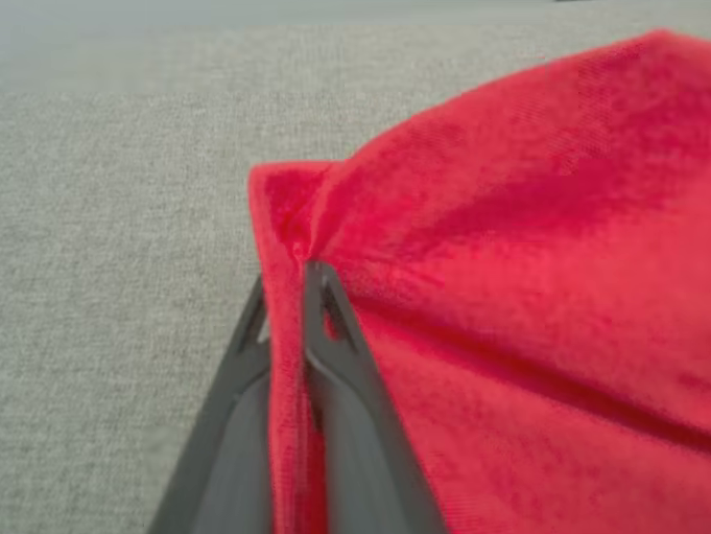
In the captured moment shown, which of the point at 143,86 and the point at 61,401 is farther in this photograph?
the point at 143,86

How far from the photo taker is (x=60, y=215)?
160 millimetres

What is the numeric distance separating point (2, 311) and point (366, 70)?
6.52 inches

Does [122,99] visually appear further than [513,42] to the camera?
No

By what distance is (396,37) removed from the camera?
9.40 inches

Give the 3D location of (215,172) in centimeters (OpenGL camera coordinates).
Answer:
(-4.9, 3.3, -17.2)

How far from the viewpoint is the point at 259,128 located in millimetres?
189

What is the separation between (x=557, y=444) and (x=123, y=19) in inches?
22.63

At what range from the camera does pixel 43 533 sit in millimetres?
103

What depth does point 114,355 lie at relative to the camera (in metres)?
0.13

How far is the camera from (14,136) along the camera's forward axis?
190 mm

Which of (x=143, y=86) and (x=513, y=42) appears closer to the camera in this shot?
(x=143, y=86)

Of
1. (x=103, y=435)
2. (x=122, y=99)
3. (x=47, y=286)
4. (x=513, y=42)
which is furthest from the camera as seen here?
(x=513, y=42)

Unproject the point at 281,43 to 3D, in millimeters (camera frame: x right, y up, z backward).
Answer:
(-35, 107, -237)

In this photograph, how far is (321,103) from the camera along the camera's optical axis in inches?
7.82

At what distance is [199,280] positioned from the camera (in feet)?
0.47

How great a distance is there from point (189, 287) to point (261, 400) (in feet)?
0.26

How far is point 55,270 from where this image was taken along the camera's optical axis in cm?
14.6

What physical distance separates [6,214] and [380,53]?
0.17 m

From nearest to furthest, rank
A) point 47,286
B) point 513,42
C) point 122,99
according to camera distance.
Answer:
1. point 47,286
2. point 122,99
3. point 513,42

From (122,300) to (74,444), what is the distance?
0.136 ft

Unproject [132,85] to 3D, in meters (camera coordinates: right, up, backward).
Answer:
(-0.099, 0.082, -0.213)

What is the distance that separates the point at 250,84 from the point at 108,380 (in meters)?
0.14
